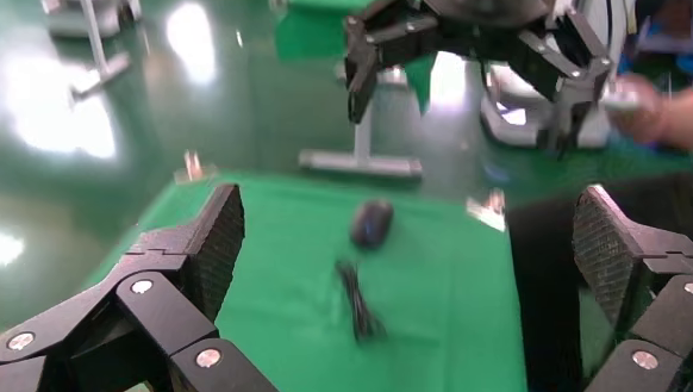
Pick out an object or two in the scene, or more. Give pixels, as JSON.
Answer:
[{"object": "cord", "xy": [359, 300]}]

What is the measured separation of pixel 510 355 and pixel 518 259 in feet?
0.596

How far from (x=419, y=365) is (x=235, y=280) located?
0.265 meters

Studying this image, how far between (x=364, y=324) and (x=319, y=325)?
56 millimetres

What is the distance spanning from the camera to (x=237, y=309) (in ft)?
2.186

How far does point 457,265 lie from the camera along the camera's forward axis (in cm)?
73.4

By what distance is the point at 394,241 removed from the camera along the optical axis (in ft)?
2.519

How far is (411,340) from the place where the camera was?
0.636m

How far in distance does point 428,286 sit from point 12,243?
1.637m

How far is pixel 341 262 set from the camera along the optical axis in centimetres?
72.6

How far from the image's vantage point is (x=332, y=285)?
0.699 meters

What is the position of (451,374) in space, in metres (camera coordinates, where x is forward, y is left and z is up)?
(0.600, -0.123, -0.206)

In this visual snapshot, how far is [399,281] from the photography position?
0.706m

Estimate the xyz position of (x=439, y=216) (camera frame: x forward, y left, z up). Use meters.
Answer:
(0.810, -0.148, -0.031)

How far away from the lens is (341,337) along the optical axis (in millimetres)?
638
